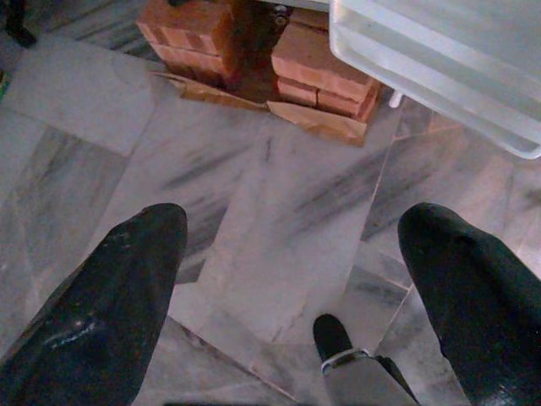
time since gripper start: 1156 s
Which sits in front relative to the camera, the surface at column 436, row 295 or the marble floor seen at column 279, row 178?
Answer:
The surface at column 436, row 295.
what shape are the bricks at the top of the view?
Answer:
They're rectangular blocks.
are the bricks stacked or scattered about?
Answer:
stacked
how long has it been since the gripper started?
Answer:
It's been 1156 s since the gripper started.
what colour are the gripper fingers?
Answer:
black
